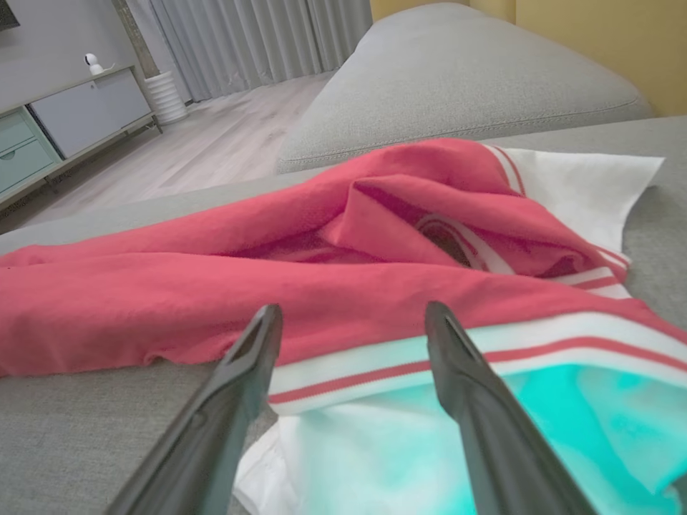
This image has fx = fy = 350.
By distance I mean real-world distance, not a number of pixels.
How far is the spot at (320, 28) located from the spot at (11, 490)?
Approximately 371 centimeters

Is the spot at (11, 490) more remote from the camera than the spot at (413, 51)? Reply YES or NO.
NO

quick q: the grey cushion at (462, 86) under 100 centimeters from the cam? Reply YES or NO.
YES

